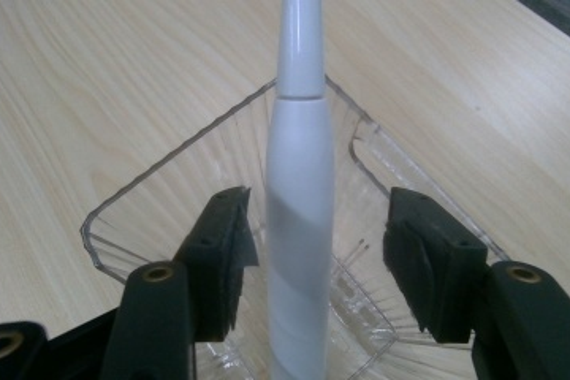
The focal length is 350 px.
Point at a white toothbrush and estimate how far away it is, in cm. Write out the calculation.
Location: (300, 206)
Edges: (266, 190), (333, 190)
Apparent size = 333 - 266 = 67 px
True size ≈ 2.0 cm
Depth = focal length × true size / apparent size = 350 × 2.0 / 67 = 10.4 cm
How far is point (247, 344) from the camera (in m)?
0.188
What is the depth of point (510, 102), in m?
0.254
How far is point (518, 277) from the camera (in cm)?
6.6
